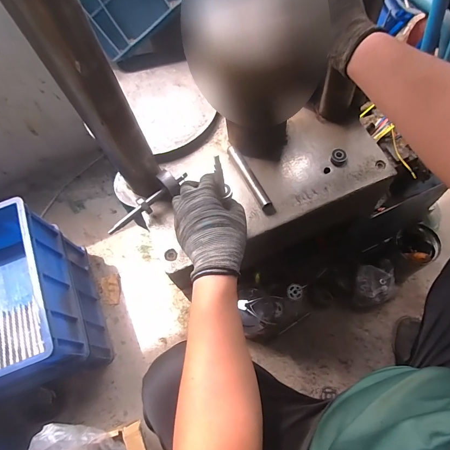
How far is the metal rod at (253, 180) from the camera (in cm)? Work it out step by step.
Opposite edges: (229, 146), (272, 214)
Physical size ≈ 14.6 cm
Size in the image = √((272 - 229)² + (214 - 146)²) = 80 px
Focal length ≈ 310 px
Depth = focal length × physical size / size in the image = 310 × 14.6 / 80 = 56.6 cm
